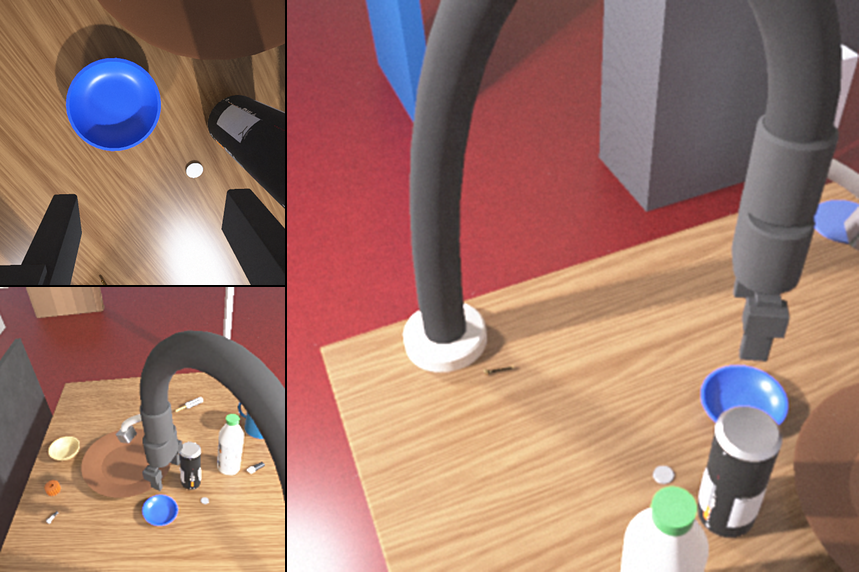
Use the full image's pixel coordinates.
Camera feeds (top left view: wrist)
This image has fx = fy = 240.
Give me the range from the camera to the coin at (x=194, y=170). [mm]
Roughly 275mm from the viewpoint.

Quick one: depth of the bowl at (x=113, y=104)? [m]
About 0.234m from the camera.

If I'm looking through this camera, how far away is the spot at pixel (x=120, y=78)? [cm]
Approximately 22.5cm.

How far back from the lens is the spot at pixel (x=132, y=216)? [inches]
The camera is 11.6in from the spot at pixel (x=132, y=216).

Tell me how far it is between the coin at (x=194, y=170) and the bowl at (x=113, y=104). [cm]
They're about 11.7cm apart.

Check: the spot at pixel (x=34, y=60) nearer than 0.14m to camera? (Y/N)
N.

